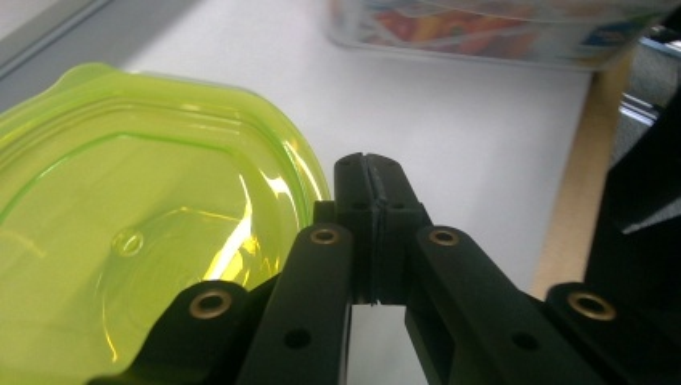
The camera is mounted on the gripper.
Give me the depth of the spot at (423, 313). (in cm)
7.7
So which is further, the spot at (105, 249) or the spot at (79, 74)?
spot at (79, 74)
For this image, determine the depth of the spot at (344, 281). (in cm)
6.5
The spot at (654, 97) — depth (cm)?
124.3
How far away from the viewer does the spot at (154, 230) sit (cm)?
14.6
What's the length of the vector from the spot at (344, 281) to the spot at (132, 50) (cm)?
19.6
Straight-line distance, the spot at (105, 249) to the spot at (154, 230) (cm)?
1.9
